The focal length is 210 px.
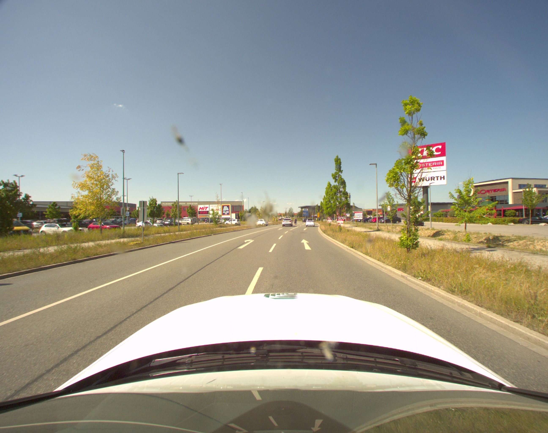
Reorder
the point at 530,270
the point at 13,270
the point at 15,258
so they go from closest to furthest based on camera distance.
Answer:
the point at 530,270 → the point at 13,270 → the point at 15,258

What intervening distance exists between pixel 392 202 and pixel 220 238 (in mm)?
24542

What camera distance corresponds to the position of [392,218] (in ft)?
97.3

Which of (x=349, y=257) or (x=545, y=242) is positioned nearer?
(x=349, y=257)

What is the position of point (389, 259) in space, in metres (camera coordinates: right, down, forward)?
(3.63, 1.42, 6.67)

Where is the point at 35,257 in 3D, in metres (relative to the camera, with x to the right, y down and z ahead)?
(-9.39, 1.63, 7.95)

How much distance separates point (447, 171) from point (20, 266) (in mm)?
67625

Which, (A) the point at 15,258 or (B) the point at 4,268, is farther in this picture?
(A) the point at 15,258

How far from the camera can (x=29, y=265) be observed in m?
6.61

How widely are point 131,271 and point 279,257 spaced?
4.75 metres

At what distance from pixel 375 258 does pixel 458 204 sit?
14.2 meters

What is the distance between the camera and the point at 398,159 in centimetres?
720

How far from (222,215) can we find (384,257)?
132 feet

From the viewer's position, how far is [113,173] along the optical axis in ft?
57.0

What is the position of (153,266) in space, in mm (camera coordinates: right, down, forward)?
(-4057, 1662, 6686)

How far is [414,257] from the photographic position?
602cm

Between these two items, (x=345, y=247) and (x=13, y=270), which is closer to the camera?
(x=13, y=270)

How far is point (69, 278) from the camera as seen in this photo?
5564 millimetres

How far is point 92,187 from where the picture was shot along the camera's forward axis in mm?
17523

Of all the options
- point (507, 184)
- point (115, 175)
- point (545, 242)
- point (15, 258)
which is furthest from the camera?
point (507, 184)

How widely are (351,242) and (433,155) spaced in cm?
533

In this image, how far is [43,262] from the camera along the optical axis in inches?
285

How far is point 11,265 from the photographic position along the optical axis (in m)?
6.62
